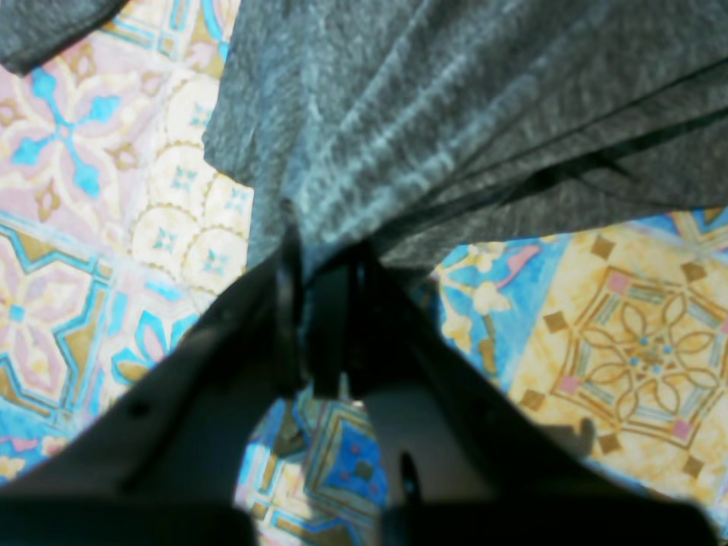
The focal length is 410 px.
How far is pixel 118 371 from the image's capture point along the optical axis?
0.182m

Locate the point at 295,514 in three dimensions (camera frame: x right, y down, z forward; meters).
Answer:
(-0.032, 0.112, 0.187)

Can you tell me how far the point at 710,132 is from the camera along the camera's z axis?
15.8 cm

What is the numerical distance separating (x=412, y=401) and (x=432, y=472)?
12 millimetres

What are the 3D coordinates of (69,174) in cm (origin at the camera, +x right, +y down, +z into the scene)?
(-13.6, -4.5, 17.7)

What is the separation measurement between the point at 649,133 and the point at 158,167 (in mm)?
195

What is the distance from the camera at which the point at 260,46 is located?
0.163 meters

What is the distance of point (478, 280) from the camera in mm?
178

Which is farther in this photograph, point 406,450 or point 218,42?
point 218,42

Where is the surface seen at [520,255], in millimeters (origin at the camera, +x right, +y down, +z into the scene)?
(64, -7, 176)

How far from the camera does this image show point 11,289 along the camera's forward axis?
7.13 inches

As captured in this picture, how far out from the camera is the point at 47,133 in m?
0.176

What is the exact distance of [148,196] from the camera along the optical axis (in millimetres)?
178

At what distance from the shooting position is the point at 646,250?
175mm

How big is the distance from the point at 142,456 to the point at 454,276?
0.144m

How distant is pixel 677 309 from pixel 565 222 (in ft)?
0.198

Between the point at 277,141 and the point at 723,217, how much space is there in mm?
175

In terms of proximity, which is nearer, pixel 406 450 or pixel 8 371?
pixel 406 450

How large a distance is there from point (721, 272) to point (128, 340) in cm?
25.2

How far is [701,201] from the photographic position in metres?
0.163
